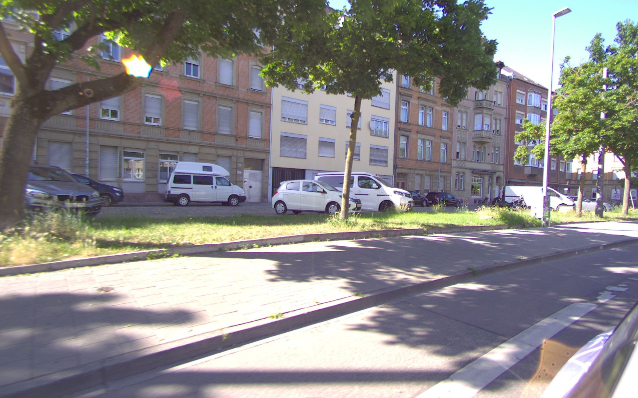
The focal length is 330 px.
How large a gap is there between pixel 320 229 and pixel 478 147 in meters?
38.0

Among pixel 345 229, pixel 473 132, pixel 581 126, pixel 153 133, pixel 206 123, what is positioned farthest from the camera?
pixel 473 132

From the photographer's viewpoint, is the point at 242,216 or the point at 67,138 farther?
the point at 67,138

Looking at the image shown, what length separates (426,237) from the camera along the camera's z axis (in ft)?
29.8

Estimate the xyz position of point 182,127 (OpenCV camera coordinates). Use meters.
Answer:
(-8.82, -4.36, 21.97)

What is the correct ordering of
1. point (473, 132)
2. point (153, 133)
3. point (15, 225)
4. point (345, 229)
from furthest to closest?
point (473, 132), point (153, 133), point (345, 229), point (15, 225)

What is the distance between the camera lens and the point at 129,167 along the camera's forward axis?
2077cm

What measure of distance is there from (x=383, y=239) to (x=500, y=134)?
4102 cm

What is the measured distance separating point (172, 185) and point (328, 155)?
14.0 metres

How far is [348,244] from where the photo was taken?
7.58m

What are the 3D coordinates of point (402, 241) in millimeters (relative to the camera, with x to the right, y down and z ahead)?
(2252, 1132, 8420)

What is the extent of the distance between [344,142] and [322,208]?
17260 mm

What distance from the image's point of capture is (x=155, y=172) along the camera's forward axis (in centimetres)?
2124

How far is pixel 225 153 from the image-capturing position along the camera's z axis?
23708mm

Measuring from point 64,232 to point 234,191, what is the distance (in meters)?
14.4

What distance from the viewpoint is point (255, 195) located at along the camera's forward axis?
25455 millimetres

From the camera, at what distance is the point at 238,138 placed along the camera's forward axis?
24.2m

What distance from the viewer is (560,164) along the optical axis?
50621 millimetres

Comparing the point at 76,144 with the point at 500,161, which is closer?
the point at 76,144

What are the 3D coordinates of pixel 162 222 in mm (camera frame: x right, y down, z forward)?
(-3758, 650, 8130)

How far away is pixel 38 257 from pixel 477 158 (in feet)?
141

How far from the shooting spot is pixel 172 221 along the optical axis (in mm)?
8489

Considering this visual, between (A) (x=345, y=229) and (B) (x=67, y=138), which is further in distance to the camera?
(B) (x=67, y=138)
